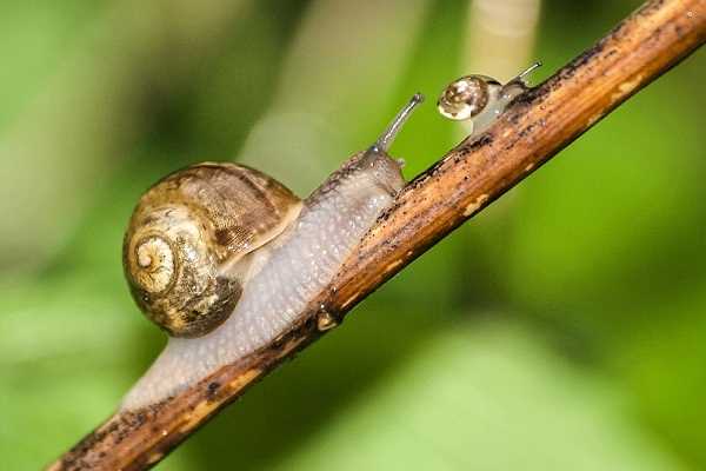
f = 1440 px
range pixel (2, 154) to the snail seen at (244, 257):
0.050 m
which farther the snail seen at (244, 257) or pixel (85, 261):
pixel (85, 261)
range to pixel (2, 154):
0.181 m
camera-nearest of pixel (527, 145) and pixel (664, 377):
pixel (527, 145)
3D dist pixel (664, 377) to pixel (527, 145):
0.042 m
